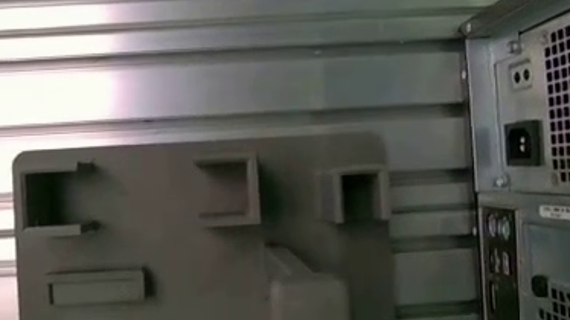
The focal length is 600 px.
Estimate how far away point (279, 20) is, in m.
0.363
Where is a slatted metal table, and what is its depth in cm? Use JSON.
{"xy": [197, 16], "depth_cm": 36.2}
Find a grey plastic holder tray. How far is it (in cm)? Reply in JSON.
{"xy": [197, 288], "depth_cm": 35.0}
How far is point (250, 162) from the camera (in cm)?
31.4
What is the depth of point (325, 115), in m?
0.362
